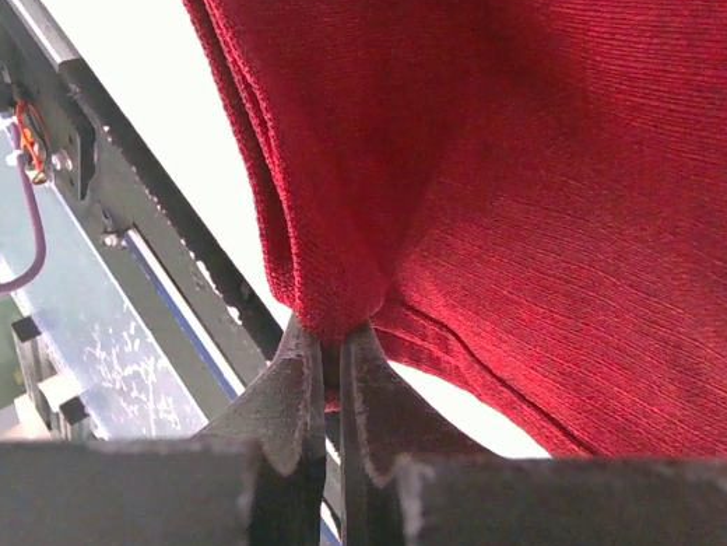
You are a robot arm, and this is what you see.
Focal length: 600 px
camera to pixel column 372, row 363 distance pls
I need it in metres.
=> 0.107 m
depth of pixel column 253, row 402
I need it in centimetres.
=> 8.8 cm
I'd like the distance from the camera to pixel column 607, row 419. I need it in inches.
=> 6.2 in
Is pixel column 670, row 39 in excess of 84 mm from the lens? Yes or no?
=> yes
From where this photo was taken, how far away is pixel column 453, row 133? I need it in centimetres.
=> 14.9 cm
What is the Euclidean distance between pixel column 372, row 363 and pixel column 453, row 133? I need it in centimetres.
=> 6.9 cm
